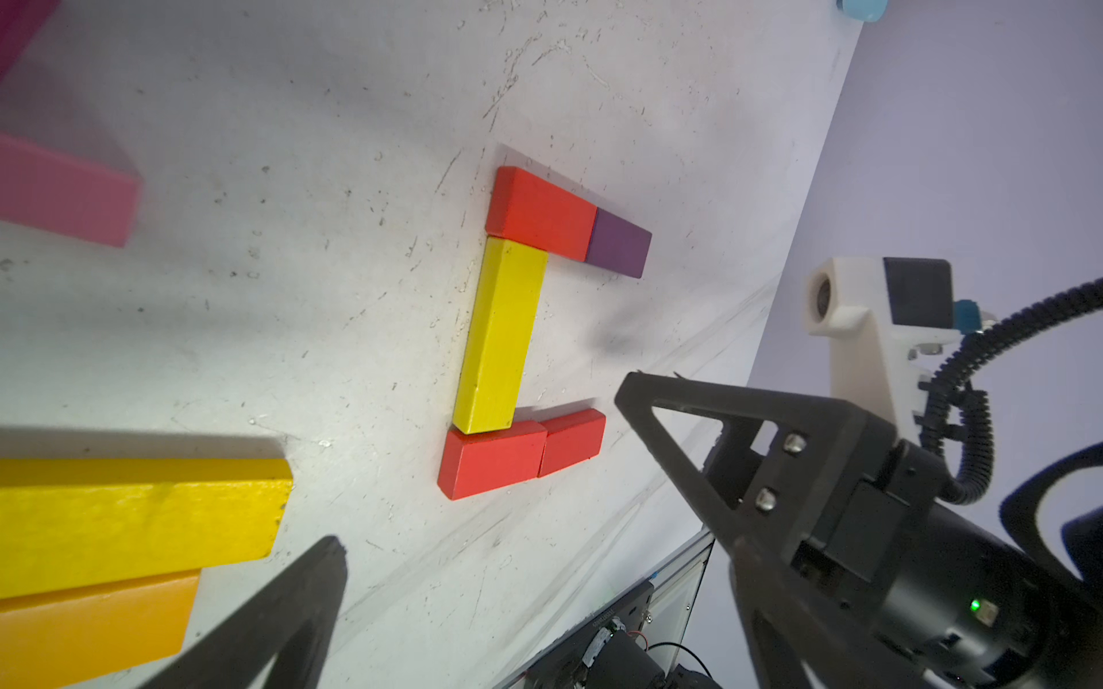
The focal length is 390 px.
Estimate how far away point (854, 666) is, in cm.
6.0
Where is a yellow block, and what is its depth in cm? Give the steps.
Position in the image: (511, 278)
Edges: (479, 431), (518, 243)
Apparent size = sqrt((518 - 479)^2 + (431 - 243)^2) = 192 px
Physical size ≈ 8.9 cm
Distance from the camera = focal length * physical size / apparent size = 390 * 8.9 / 192 = 18.1 cm
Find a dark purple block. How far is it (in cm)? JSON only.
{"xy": [618, 240], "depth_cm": 23.0}
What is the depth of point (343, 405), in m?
0.158
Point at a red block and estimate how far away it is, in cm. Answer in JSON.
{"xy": [492, 460], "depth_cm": 20.5}
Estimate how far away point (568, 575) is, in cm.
32.9
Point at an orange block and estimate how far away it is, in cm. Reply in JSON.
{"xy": [537, 216], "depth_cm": 18.3}
